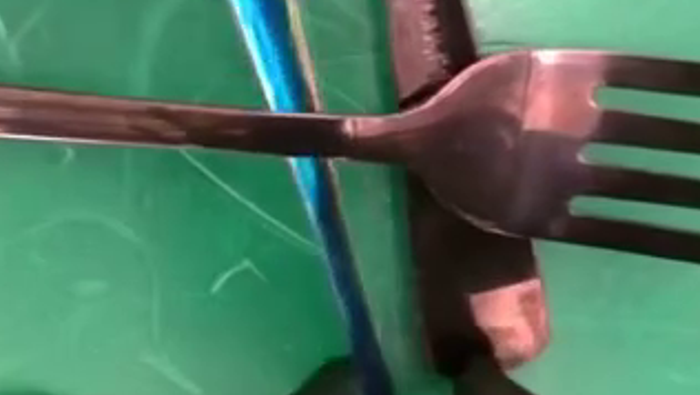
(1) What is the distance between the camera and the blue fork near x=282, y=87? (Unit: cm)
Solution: 9.4 cm.
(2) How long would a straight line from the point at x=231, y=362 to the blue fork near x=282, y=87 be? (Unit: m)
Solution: 0.042 m.
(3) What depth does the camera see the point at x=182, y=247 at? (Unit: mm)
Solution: 102 mm.
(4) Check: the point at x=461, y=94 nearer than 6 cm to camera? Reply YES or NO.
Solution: NO.
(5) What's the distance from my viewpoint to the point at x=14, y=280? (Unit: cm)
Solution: 10.2 cm.
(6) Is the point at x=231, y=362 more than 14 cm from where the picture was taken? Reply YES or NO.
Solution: NO.
